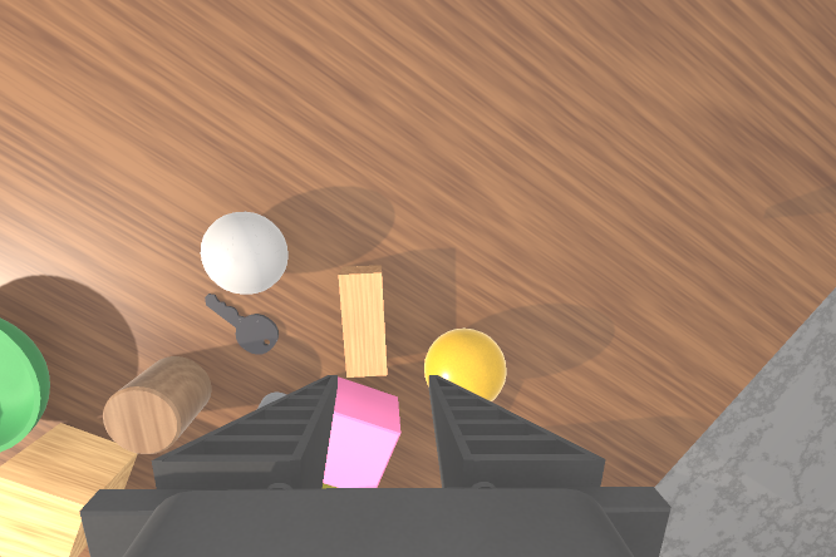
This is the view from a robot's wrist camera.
### Looking at the image, is the block @ (363, 320) situated on the gripper's left or right?
left

### Aligning with the spot at (741, 176). Lateral correction? Vertical correction?
right: 191 millimeters, up: 62 millimeters

### Say whether I should move up or down, in my camera's view, to point at the cube @ (360, 435).
down

### The ball @ (244, 252), left of the hand or right of it?
left

### My fingers vs the cylinder @ (157, 405): how far apart, left to right?
left: 108 millimeters

### What's the image-vertical offset of the cube @ (48, 497) from the gripper's line in the wrist camera?
down: 88 millimeters

### what sideways move puts the gripper in line with the key @ (246, 326)?
left: 76 millimeters

### What left-right shift would put the TCP in line with the ball @ (467, 361)?
right: 40 millimeters

